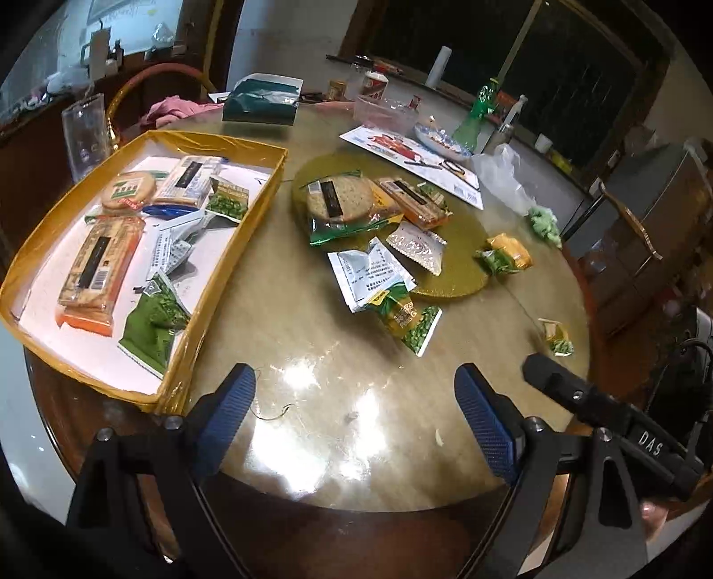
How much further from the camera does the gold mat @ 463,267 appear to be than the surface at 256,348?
4.9 inches.

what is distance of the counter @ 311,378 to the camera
8.5 inches.

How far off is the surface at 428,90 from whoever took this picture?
46.7 inches.

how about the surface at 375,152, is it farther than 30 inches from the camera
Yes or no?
No.

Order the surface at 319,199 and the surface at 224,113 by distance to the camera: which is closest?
The surface at 319,199.

